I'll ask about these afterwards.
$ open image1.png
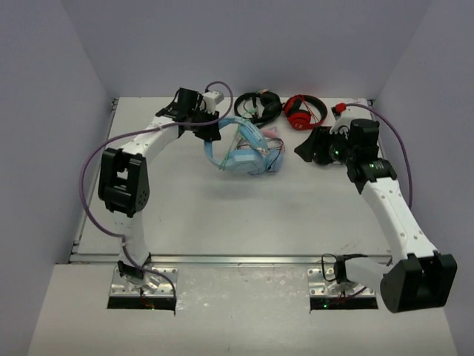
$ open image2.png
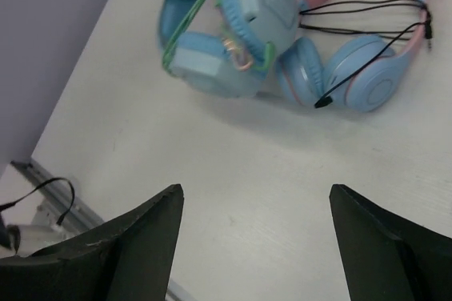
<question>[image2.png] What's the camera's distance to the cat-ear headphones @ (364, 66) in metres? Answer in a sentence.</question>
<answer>The camera's distance to the cat-ear headphones @ (364, 66) comes out to 0.314 m.</answer>
